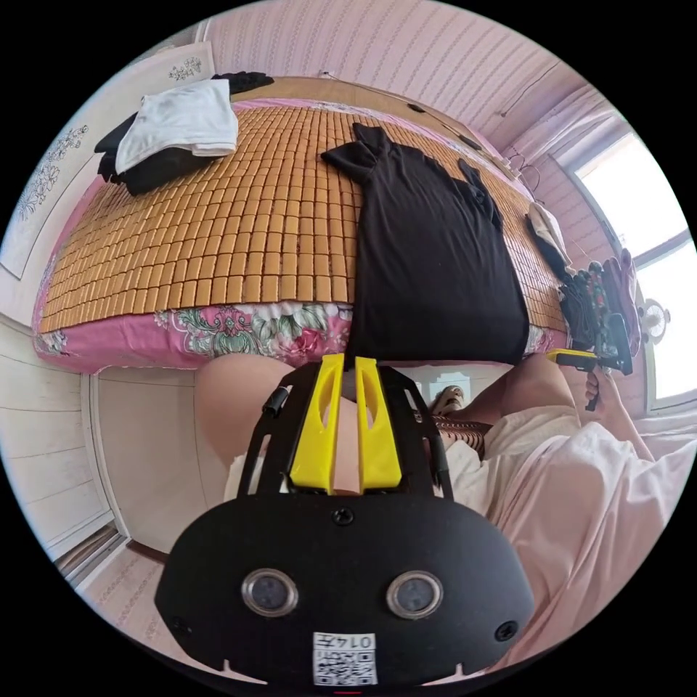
**Question:** how far away is point [358, 519] from the camera in this shot
In cm, please. No need to be exact.
**Answer:** approximately 4 centimetres

**Question:** I want to know how far point [296, 509] is from the camera. In cm, please. No need to be exact.
**Answer:** approximately 5 centimetres

**Question:** Could you estimate how far point [324, 504] is from the camera? In cm, please. No need to be exact.
**Answer:** approximately 5 centimetres

**Question:** What distance separates point [271, 518] from the camera? In cm, please. No need to be exact.
**Answer:** approximately 4 centimetres

